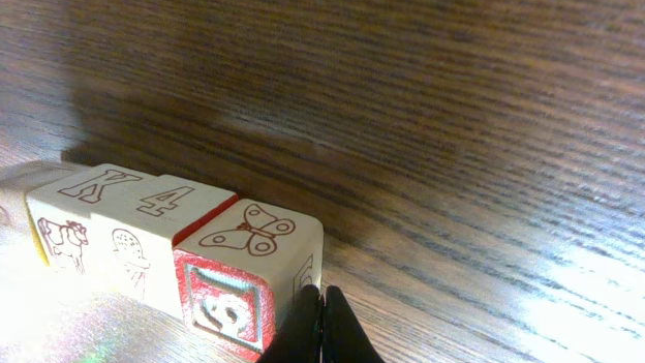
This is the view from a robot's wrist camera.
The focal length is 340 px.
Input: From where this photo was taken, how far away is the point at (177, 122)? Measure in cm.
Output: 10.9
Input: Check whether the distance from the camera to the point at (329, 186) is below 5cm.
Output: no
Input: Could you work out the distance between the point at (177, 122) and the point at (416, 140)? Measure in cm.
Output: 7.6
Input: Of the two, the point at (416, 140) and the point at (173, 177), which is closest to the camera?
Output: point at (416, 140)
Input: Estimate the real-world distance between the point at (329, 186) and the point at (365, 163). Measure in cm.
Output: 1.3
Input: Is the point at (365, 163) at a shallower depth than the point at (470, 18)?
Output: no
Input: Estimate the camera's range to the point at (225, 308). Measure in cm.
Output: 8.7
